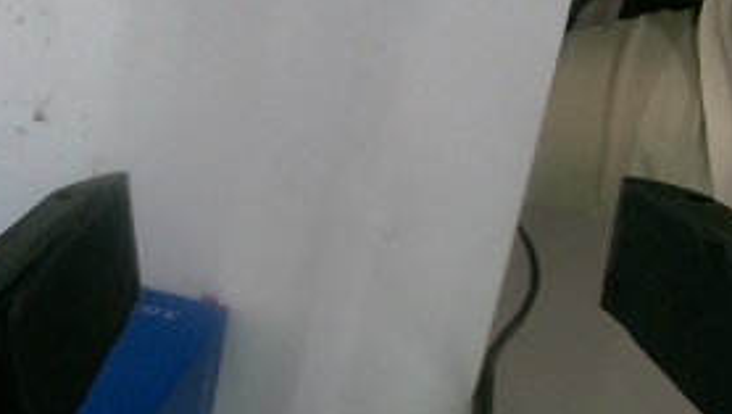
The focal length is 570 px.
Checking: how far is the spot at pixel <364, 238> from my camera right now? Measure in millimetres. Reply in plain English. That's 305 mm.
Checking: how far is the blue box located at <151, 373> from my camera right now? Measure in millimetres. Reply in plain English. That's 233 mm.
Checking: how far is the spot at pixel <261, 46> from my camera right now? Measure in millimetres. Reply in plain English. That's 287 mm.
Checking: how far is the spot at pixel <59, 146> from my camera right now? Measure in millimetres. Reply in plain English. That's 294 mm.
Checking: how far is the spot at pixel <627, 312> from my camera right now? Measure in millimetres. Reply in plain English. That's 93 mm.
